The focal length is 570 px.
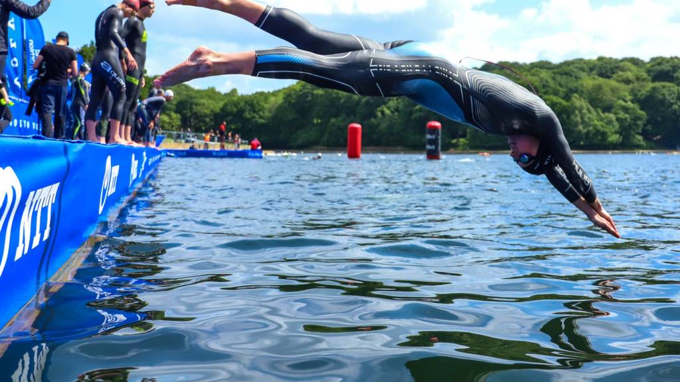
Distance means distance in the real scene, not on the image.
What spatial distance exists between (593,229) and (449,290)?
335 centimetres

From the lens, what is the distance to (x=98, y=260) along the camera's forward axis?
3.79 m

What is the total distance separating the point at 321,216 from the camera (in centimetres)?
689

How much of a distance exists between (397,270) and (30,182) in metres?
2.32

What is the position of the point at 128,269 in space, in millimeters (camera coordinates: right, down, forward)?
(-1330, 495, 3596)

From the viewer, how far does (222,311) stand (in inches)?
109

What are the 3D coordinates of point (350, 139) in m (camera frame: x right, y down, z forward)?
(0.75, -3.75, 41.69)

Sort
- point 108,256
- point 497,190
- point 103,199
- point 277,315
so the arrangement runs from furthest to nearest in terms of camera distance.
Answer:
1. point 497,190
2. point 103,199
3. point 108,256
4. point 277,315

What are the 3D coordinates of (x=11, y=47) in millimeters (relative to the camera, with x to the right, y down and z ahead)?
(-5923, -2593, 10312)

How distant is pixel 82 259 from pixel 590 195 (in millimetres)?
3633

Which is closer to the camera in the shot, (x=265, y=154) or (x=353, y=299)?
(x=353, y=299)

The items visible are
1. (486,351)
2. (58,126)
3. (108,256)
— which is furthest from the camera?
(58,126)

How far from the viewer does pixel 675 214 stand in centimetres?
749

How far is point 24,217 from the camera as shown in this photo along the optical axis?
234cm

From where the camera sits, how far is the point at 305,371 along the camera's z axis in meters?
2.03

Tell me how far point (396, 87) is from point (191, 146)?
136ft

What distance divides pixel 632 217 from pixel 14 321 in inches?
273

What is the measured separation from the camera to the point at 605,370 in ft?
6.85

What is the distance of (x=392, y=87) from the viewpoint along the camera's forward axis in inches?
145

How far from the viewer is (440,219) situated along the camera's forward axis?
6738 mm

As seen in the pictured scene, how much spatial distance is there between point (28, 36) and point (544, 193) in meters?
10.5

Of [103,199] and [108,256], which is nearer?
[108,256]

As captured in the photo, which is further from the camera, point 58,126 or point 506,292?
point 58,126
